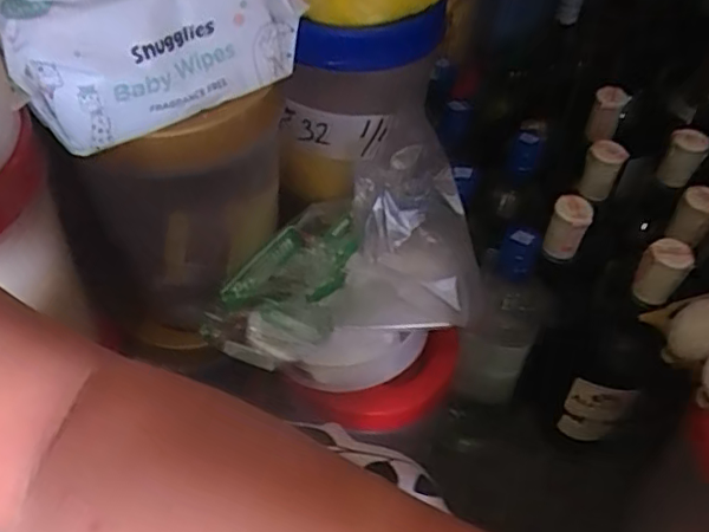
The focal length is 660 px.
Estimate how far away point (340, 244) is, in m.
0.46
